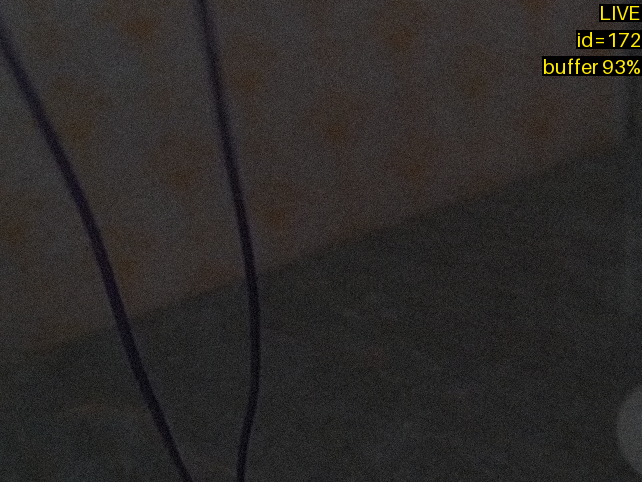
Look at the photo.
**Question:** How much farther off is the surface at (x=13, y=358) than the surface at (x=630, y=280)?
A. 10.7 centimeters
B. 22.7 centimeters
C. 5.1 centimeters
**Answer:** A

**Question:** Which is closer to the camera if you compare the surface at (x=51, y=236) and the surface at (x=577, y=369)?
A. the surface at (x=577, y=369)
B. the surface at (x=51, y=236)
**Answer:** A

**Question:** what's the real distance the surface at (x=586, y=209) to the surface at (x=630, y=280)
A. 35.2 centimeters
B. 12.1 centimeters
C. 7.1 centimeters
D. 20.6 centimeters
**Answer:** B

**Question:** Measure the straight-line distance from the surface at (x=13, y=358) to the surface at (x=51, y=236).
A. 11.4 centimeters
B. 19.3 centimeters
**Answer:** A

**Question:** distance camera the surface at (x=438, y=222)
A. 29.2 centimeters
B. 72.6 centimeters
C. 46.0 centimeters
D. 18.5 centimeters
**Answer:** B

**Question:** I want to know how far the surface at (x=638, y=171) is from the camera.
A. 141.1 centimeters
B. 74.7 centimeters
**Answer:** B

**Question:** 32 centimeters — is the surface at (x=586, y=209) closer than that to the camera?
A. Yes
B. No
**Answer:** B

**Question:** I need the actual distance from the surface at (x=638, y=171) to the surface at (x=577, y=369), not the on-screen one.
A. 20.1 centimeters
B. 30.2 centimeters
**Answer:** B

